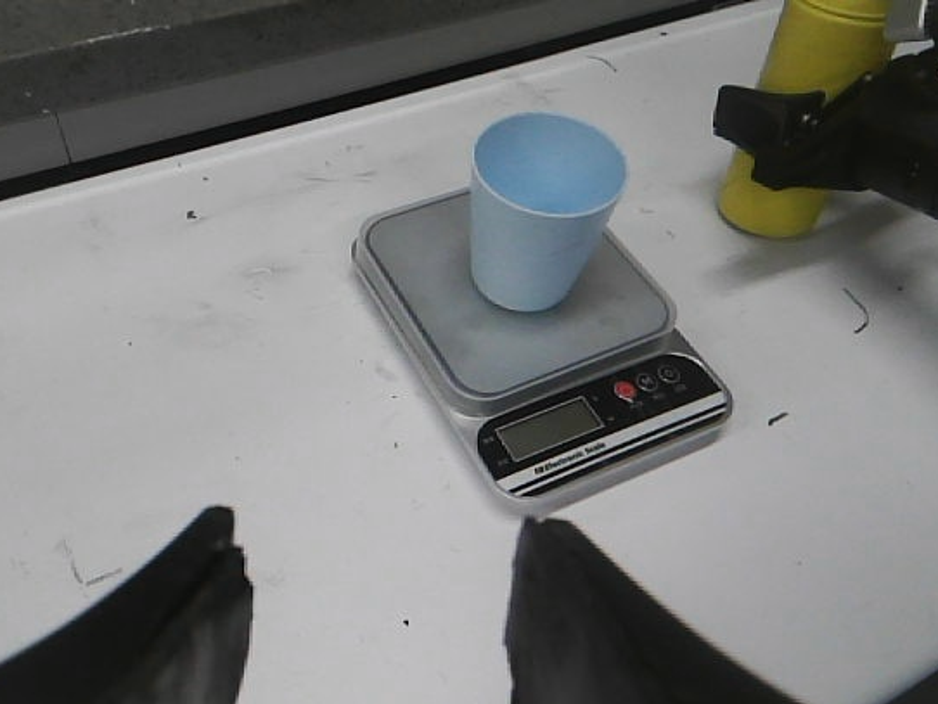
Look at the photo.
1. Could you tell me the width of the cup?
A) 4.9 in B) 2.6 in
B
2. Need depth of the bottle from the camera.
A) 33.9 in B) 17.9 in C) 64.1 in
B
3. Give the true size of the cup along its longest axis.
A) 0.4 in B) 1.8 in C) 3.9 in D) 0.8 in
C
